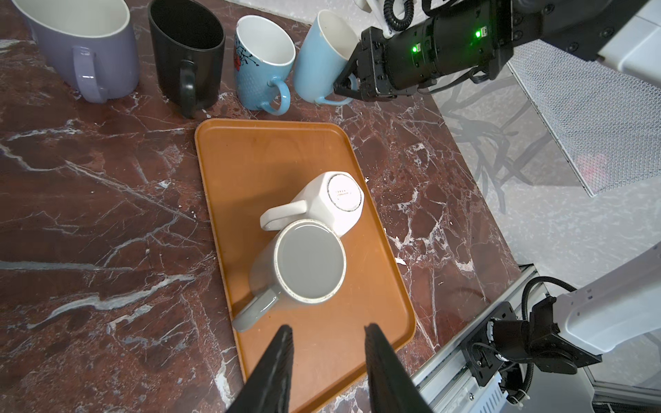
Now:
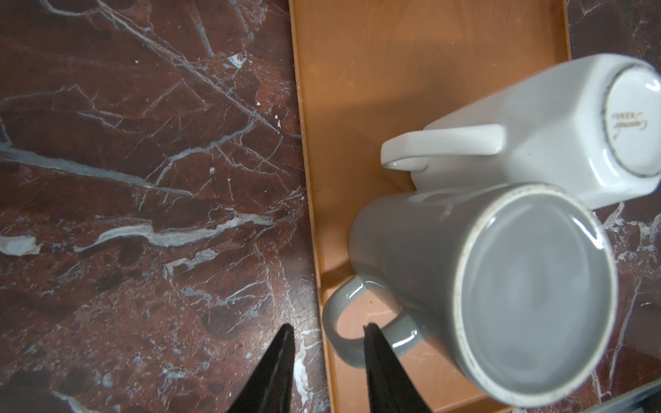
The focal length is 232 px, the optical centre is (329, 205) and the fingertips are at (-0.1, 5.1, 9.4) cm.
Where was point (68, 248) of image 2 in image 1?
[22, 327]
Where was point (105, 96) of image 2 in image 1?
[66, 215]
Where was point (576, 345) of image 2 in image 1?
[335, 276]
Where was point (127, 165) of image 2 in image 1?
[81, 257]
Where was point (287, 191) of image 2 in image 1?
[203, 255]
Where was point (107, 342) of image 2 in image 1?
[51, 399]
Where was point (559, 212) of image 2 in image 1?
[314, 228]
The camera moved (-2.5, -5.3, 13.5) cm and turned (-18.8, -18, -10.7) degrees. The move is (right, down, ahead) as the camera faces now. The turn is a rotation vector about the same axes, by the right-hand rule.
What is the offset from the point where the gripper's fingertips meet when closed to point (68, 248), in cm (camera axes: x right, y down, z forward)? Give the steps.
Match in image 1: (22, 327)
Lens distortion: small
With the camera's turn undone = (22, 327) rotated by (18.8, 18, 10.7) degrees = (172, 189)
Parallax in x = 172 − 68 = 104 px
Pixels from centre = 172 − 329 = -157 px
Depth = (focal length × move right − pixels from centre × move ahead) / parallax = (232 × (-2.5) − (-157) × 13.5) / 104 = (-580 − (-2119.5)) / 104 = 1539.5 / 104 = 14.8 cm
Right of the camera ≈ -16.7 cm
Down from the camera ≈ 2.6 cm
Offset = (right, down, depth) − fingertips = (-16.7, 2.6, 14.8) − (-0.1, 5.1, 9.4) = (-16.6, -2.5, 5.4) cm
Between the fingers? no
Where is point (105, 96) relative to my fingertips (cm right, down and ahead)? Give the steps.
Match in image 1: (66, 215)
Lens distortion: small
With the camera's turn undone = (66, 215) rotated by (18.8, 18, 10.7) degrees = (190, 109)
Parallax in x = 190 − 105 = 85 px
Pixels from centre = 190 − 329 = -139 px
Depth = (focal length × move right − pixels from centre × move ahead) / parallax = (232 × (-2.5) − (-139) × 13.5) / 85 = (-580 − (-1876.5)) / 85 = 1296.5 / 85 = 15.3 cm
Right of the camera ≈ -14.8 cm
Down from the camera ≈ -6.8 cm
Offset = (right, down, depth) − fingertips = (-14.8, -6.8, 15.3) − (-0.1, 5.1, 9.4) = (-14.7, -11.9, 5.9) cm
Between the fingers? no
